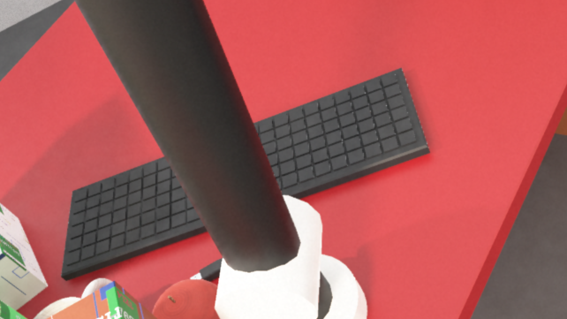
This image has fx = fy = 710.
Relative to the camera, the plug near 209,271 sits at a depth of 0.734 m.
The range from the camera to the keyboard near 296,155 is 0.785 m.
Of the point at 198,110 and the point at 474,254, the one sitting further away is the point at 474,254.
